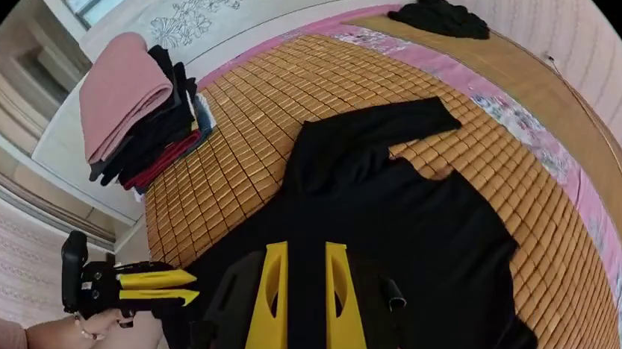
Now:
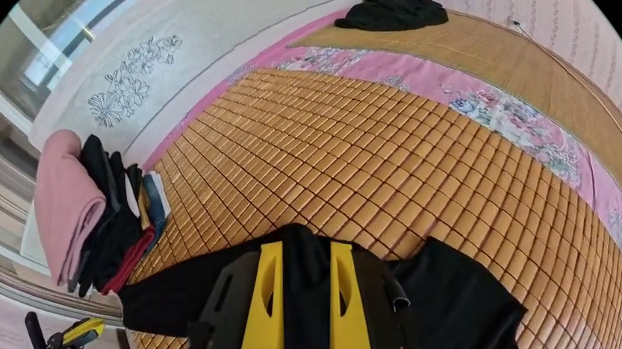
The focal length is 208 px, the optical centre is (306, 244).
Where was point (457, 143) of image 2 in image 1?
[470, 123]
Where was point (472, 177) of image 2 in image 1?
[478, 147]
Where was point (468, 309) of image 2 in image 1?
[466, 226]
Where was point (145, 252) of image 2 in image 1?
[183, 153]
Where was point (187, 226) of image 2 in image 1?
[234, 136]
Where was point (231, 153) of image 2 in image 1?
[285, 90]
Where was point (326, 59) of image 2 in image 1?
[376, 40]
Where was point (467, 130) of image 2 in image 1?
[480, 117]
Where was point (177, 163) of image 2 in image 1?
[225, 91]
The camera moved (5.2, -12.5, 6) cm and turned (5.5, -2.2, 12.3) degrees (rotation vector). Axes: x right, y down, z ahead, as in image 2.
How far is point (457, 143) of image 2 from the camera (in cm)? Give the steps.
In image 1: (470, 123)
Lens distortion: too large to triangulate
Depth: about 25.7 cm
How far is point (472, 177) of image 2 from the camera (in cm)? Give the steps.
In image 1: (478, 147)
Lens distortion: too large to triangulate
Depth: about 23.3 cm
